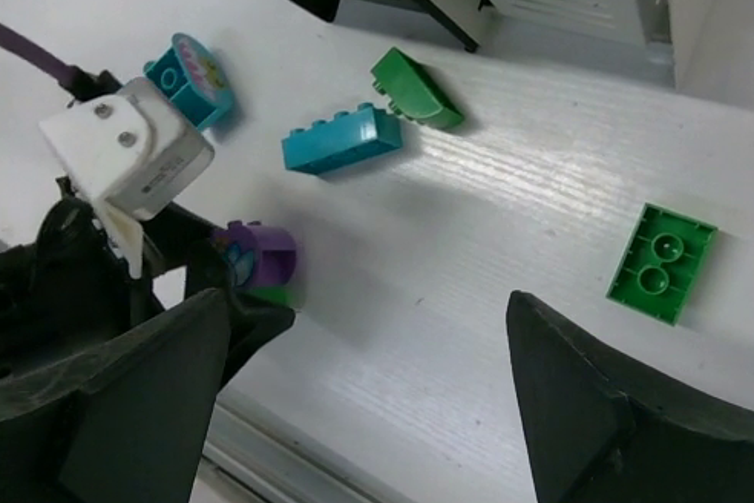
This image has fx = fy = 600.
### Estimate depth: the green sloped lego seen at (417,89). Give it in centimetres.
31.7

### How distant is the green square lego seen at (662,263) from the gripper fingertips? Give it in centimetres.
17.8

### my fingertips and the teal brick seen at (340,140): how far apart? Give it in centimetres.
20.2

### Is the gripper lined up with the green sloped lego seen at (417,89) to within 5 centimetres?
No.

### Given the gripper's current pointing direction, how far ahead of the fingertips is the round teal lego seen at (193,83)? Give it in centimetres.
23.2

